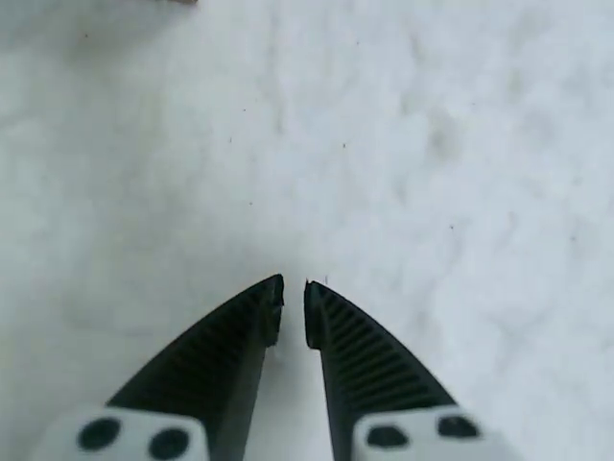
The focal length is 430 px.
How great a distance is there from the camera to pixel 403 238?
0.162 m

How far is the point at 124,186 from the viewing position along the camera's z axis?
16.1 centimetres

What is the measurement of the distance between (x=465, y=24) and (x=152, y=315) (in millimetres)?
161

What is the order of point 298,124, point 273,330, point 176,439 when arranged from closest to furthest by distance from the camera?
point 176,439 → point 273,330 → point 298,124

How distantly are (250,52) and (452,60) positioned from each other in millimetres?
77

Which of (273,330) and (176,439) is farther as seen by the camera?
(273,330)

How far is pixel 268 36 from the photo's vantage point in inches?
6.51

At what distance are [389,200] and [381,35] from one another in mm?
64

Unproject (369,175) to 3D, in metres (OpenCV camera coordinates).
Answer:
(0.020, -0.021, 0.163)

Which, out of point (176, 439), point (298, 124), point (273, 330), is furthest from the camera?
point (298, 124)

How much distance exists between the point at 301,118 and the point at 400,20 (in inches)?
2.11

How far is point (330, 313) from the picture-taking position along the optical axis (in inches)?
4.75

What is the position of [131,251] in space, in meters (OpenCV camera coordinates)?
(-0.067, 0.007, 0.159)

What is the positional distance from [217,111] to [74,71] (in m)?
0.056

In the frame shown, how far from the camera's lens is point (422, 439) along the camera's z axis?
2.90 inches

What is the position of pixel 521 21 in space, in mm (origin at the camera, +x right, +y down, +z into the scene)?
(80, -81, 168)

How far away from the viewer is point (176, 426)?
0.073m

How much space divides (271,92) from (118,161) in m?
0.062

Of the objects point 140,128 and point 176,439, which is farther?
point 140,128

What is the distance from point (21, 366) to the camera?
0.156m

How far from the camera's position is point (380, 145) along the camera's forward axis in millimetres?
164

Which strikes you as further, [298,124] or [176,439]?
[298,124]

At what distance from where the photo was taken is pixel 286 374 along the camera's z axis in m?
0.159
